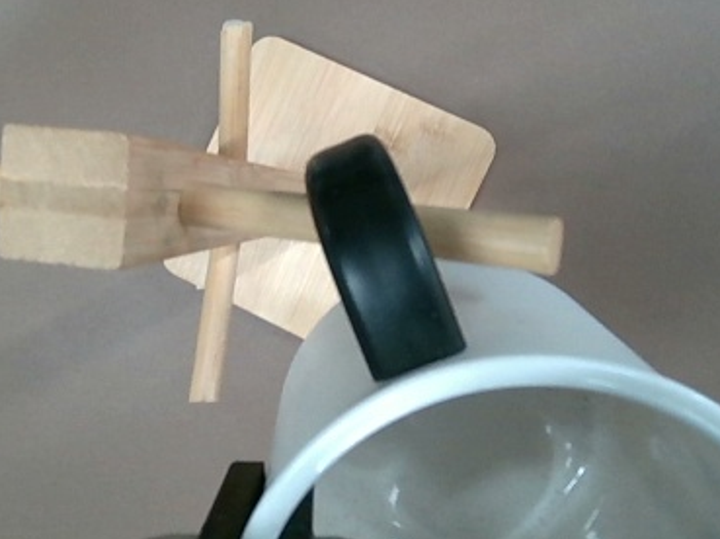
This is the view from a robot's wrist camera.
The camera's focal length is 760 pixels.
Which way would a fan aimed from the cup at the handle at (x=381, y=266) push the air, right or left as seen by the camera?
=> Left.
In a camera frame with z pointing forward, is the z-offset from the cup to the handle positive or negative?
=> Negative.
So that the arms' paths don't cross, which object should the left-hand arm in the image handle, the handle or the cup?
=> The handle.
Moving the handle and the cup only sideways so that one eclipses the other as seen from the camera, which gets eclipsed, the cup or the handle?
=> The cup.
